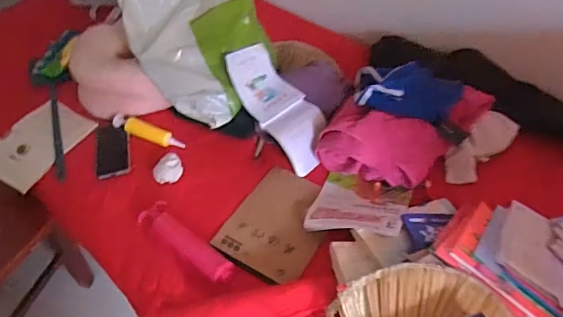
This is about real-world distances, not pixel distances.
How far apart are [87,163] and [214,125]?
0.29 m

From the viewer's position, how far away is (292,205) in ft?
3.12

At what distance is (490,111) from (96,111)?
2.885 ft

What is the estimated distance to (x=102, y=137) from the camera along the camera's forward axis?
105.3 cm

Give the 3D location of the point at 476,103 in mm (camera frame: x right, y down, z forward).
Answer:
(418, -118, 1010)

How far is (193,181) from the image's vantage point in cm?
100.0

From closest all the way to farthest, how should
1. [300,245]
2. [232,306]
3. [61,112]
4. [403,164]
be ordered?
[232,306], [300,245], [403,164], [61,112]

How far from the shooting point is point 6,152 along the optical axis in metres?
1.03

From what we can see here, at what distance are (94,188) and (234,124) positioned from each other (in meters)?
0.33

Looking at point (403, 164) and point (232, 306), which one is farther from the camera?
point (403, 164)

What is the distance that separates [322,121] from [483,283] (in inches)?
18.38

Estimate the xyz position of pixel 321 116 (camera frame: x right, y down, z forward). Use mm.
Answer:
(88, -94, 1045)

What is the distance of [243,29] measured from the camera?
1035 millimetres

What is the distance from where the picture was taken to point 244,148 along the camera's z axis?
105.9cm

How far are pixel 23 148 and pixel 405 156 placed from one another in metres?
0.83

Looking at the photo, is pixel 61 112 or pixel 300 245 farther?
pixel 61 112

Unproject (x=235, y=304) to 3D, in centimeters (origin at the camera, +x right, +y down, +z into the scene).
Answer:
(-7.6, 23.8, 76.9)

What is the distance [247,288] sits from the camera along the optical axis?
2.577 feet

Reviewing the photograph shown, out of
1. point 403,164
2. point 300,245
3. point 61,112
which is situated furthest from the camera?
point 61,112

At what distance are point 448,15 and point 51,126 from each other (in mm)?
983

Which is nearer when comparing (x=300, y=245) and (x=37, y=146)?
(x=300, y=245)

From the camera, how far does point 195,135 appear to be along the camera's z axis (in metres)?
1.06

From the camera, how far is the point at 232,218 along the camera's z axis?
36.86 inches
